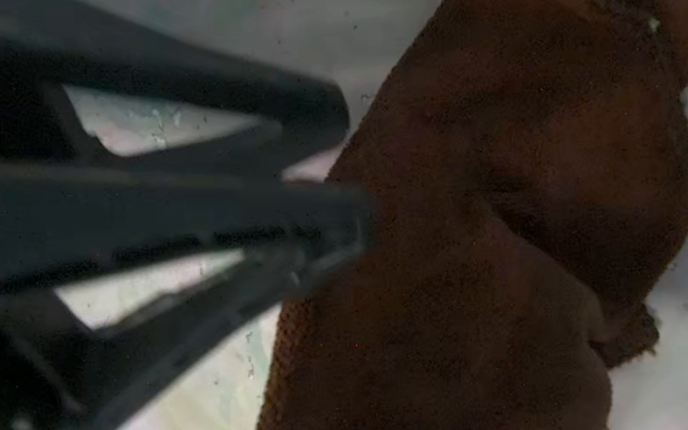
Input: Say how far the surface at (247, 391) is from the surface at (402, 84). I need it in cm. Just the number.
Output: 13.1
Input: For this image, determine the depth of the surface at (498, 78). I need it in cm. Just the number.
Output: 17.4
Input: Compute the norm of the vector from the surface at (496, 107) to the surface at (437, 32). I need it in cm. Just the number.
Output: 3.1
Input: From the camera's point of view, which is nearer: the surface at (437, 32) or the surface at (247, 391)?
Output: surface at (437, 32)
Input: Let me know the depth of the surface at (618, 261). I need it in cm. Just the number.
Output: 17.2
